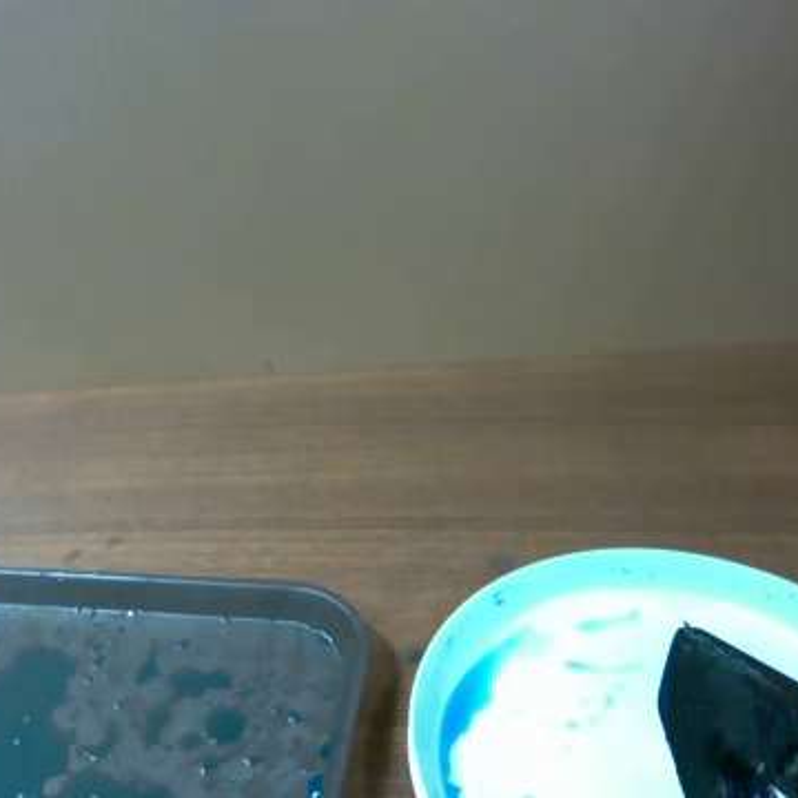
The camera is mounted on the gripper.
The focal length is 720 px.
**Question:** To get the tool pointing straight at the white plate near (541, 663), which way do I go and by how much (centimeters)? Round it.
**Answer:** right 10, then down 16

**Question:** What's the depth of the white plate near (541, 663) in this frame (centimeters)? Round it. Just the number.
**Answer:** 31

